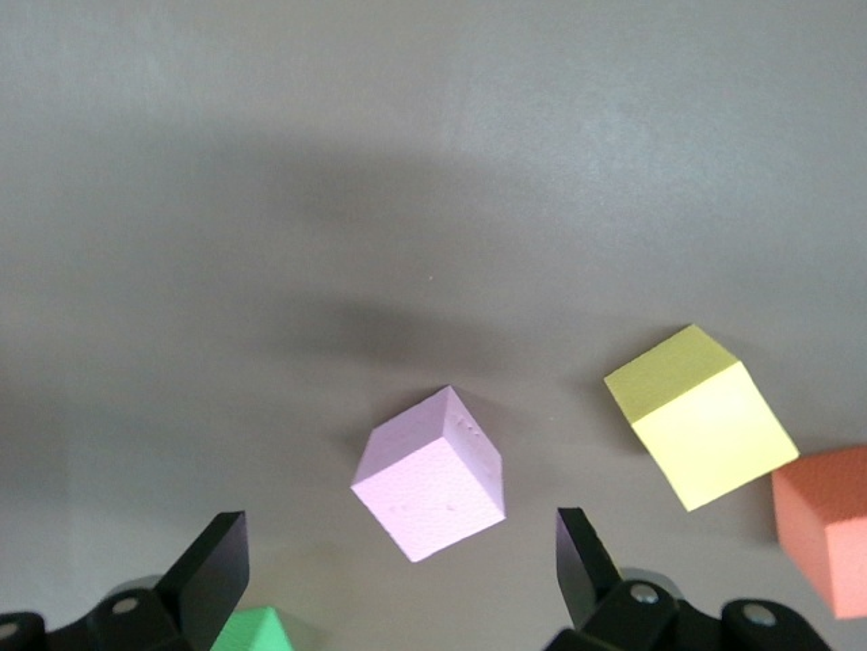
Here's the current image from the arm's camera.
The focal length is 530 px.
Prompt: Is the left half of the image free of the orange cube near (827, 522)?
Response: yes

Prompt: In normalised coordinates running from -1 at the right edge to +1 at the left edge, is the yellow cube near (703, 415)'s horizontal coordinate negative or positive?
Response: negative

